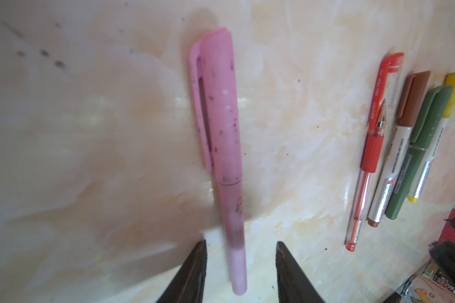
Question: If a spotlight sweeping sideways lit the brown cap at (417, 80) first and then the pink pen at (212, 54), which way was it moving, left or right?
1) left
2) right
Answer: 1

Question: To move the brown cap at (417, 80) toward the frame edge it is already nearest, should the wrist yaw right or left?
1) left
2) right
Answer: 1

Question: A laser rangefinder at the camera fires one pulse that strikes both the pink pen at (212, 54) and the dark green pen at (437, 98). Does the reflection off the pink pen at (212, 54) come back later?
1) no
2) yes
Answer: 1

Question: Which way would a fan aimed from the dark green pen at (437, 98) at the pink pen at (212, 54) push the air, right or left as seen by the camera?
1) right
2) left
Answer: 2

